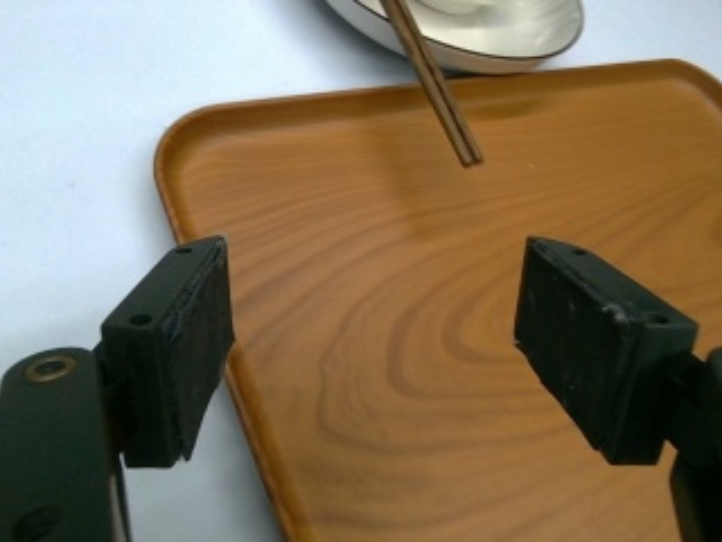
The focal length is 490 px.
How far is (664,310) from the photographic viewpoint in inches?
3.04

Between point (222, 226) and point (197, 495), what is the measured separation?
8.9 cm

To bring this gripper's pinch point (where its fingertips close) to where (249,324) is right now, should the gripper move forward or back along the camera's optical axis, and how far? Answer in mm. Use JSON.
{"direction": "forward", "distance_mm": 49}

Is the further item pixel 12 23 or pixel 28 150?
pixel 12 23

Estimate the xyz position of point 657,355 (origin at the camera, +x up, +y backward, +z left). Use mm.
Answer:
(-13, -74, -44)

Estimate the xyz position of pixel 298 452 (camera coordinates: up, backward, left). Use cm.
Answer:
(-5.5, -14.6, 1.9)

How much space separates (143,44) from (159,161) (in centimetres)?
7.9

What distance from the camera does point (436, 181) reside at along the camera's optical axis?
8.77 inches

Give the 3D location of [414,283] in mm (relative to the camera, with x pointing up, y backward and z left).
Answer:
(-5, -191, -20)

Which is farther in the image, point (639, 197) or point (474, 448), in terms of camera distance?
point (639, 197)

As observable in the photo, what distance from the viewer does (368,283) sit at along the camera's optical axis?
0.605ft

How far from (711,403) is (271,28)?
0.246 metres

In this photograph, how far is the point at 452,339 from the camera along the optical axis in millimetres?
184

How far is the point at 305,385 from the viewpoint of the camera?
0.157m

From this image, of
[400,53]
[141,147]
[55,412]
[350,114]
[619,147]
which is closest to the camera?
[55,412]

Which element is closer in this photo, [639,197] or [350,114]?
[350,114]

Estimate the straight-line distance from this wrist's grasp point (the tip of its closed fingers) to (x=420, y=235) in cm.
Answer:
9.5

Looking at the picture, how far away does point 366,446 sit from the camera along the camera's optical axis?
0.155m

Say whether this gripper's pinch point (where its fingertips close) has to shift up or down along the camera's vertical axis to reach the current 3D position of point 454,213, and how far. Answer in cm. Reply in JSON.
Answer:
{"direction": "up", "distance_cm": 2.7}

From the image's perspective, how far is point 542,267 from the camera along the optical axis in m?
0.096

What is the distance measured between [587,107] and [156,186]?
0.253 metres

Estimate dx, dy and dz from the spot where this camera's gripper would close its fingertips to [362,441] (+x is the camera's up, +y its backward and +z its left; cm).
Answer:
(-5.2, -4.3, 0.6)

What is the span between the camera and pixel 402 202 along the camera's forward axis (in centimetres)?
21.0

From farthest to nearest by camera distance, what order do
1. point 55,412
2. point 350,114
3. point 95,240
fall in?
1. point 350,114
2. point 95,240
3. point 55,412

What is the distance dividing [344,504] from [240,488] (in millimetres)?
31

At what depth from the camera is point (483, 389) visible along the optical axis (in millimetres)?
178
